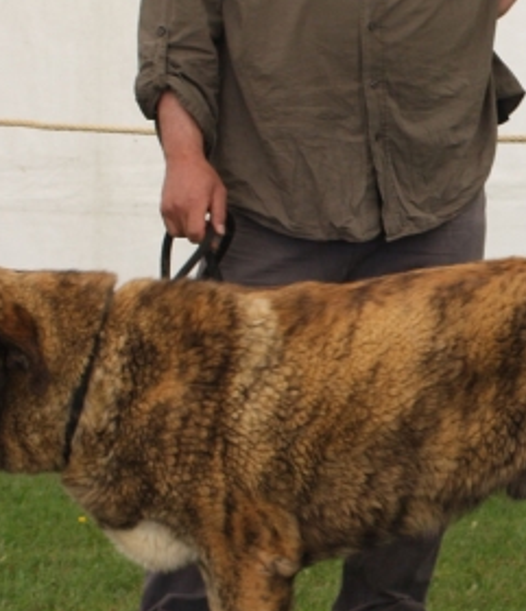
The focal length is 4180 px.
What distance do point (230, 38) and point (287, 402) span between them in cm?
145

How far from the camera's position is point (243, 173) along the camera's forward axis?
9886 millimetres

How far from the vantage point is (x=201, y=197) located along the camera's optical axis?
9.57 meters

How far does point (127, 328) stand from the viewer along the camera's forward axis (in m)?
8.96

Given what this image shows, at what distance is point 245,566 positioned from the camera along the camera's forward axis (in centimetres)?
871

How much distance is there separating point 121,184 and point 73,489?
24.9 feet

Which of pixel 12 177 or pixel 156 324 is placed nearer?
pixel 156 324

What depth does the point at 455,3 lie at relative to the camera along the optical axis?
9.73 metres

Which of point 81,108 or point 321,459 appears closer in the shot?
point 321,459

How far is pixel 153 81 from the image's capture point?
9730 mm

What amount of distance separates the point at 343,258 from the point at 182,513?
1226 mm

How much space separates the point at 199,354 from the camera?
8.84 meters

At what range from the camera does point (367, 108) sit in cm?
965

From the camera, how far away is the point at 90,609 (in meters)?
12.5

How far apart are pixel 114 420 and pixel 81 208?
7894mm

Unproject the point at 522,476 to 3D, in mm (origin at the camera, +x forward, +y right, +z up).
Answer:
(8587, 533, -351)

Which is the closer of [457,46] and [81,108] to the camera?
[457,46]

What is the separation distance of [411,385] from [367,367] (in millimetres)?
126

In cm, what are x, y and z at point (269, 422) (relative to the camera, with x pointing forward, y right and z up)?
(867, 1, -24)

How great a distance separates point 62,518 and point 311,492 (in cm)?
622

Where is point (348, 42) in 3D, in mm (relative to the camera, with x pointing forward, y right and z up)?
(9607, 196, 605)
